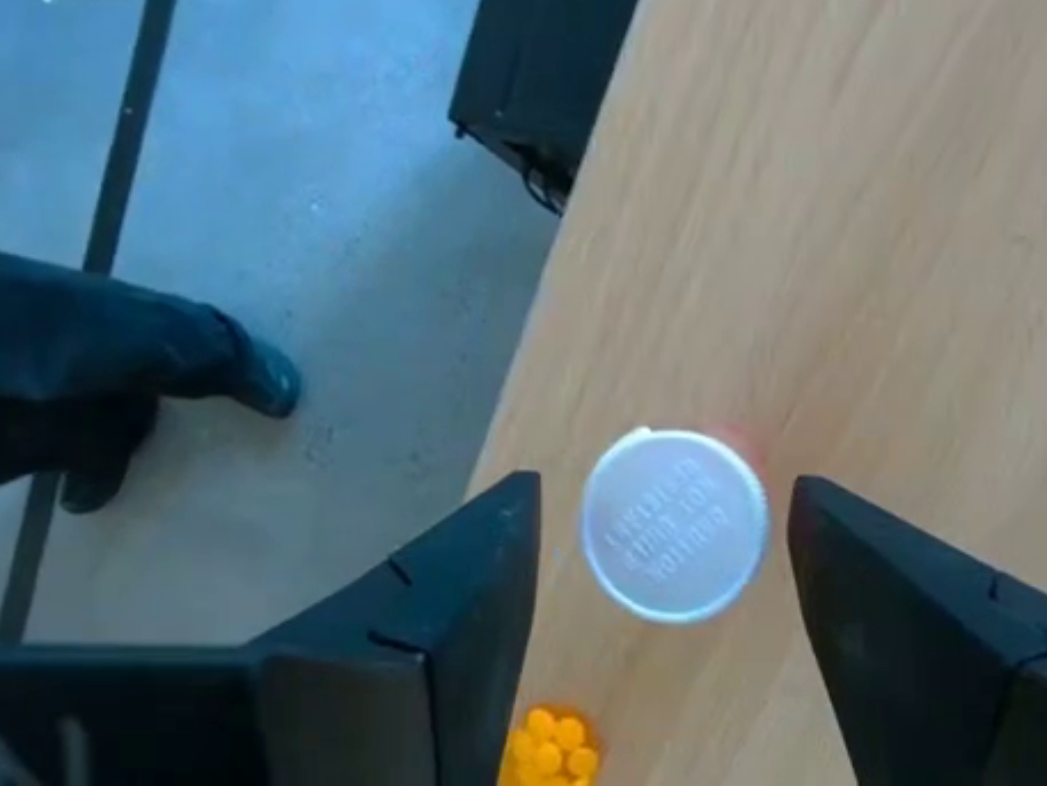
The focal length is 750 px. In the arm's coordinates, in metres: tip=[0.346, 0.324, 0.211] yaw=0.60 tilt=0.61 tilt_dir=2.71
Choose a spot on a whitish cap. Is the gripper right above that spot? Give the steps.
Whitish cap: at (674, 532)
Going straight down, the gripper lands at: (670, 509)
Error right in the picture ~ 0.004 m
Error up in the picture ~ -0.003 m
Picture right, in the arm's axes = (cos(yaw), sin(yaw)) = (cos(0.60), sin(0.60)) = (0.825, 0.565)
Picture up, in the arm's axes = (-sin(yaw), cos(yaw)) = (-0.565, 0.825)
Move = error right * picture right + error up * picture up = 0.004 * (0.825, 0.565) + (-0.003) * (-0.565, 0.825) = (0.005, 0.000) m
Target = tip + move = (0.346, 0.324) + (0.005, 0.000) = (0.351, 0.324) m
Length of the move = sqrt(0.005**2 + 0.000**2) = 0.005 m
Lined up (within 0.02 m)? 0.005 < 0.02, so yes
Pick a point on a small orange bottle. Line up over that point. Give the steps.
Small orange bottle: at (553, 748)
Going straight down, the gripper lands at: (670, 509)
Error right in the picture ~ -0.042 m
Error up in the picture ~ -0.054 m
Picture right, in the arm's axes = (cos(yaw), sin(yaw)) = (cos(0.60), sin(0.60)) = (0.825, 0.565)
Picture up, in the arm's axes = (-sin(yaw), cos(yaw)) = (-0.565, 0.825)
Move = error right * picture right + error up * picture up = -0.042 * (0.825, 0.565) + (-0.054) * (-0.565, 0.825) = (-0.004, -0.068) m
Target = tip + move = (0.346, 0.324) + (-0.004, -0.068) = (0.342, 0.256) m
Length of the move = sqrt((-0.004)**2 + (-0.068)**2) = 0.068 m
Lined up already (within 0.02 m)? 0.068 >= 0.02, so no
